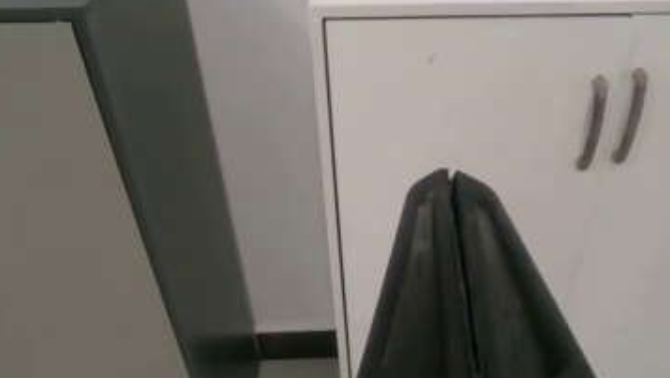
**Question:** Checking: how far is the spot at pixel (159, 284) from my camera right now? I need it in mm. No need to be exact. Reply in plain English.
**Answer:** The depth of the spot at pixel (159, 284) is 636 mm.

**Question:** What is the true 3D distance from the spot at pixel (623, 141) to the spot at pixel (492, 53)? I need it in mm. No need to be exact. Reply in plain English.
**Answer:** The real-world distance between the spot at pixel (623, 141) and the spot at pixel (492, 53) is approximately 147 mm.

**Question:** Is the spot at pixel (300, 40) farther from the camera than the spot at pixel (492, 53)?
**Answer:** Yes

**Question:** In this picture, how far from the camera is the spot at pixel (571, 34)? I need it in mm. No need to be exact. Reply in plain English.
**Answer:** The camera depth at the spot at pixel (571, 34) is 464 mm.

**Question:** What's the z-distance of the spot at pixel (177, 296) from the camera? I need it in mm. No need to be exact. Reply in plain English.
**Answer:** The distance from the camera to the spot at pixel (177, 296) is 671 mm.

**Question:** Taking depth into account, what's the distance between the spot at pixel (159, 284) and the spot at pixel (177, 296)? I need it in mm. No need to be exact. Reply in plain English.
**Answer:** The spot at pixel (177, 296) lies at a distance from the spot at pixel (159, 284) of about 40 mm.

